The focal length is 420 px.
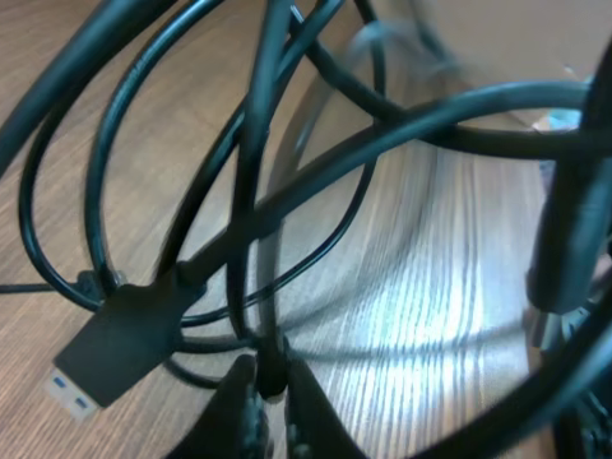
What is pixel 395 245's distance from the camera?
430 mm

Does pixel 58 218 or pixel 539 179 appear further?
pixel 539 179

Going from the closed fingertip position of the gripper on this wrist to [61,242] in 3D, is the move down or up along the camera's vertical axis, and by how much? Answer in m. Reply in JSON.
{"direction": "up", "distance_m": 0.025}

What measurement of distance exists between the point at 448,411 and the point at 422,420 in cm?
3.1

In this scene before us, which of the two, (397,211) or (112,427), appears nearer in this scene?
(112,427)

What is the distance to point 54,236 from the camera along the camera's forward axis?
0.265m

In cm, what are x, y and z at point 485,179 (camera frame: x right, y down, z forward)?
(25.3, -7.2, 60.6)

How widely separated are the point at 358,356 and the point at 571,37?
664 mm

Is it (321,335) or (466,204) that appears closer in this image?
(321,335)

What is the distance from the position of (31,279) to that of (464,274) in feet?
1.331

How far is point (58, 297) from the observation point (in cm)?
24.6

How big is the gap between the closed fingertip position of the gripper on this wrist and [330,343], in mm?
241

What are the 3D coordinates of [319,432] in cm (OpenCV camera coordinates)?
(0.2, 3.0, 6.1)

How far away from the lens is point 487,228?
0.534 metres

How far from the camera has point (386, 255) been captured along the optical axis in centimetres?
41.5

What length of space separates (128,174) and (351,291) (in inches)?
8.33

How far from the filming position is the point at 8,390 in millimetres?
209

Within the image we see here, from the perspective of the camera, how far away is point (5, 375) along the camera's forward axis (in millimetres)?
212

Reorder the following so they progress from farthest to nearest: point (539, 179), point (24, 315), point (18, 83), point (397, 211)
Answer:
point (539, 179)
point (397, 211)
point (18, 83)
point (24, 315)

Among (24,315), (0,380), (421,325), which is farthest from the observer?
(421,325)

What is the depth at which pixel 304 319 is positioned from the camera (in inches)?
12.88

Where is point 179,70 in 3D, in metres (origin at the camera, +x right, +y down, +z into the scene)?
(-0.131, -0.163, 0.415)

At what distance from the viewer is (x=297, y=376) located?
8.0 centimetres

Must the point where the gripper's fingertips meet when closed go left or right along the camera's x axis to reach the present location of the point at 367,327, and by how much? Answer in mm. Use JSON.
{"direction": "right", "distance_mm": 60}

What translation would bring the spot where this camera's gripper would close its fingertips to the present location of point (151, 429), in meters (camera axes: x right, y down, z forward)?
(-0.083, 0.083, 0.139)

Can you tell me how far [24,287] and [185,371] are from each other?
11.2 cm

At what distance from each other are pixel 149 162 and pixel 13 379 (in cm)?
18.8
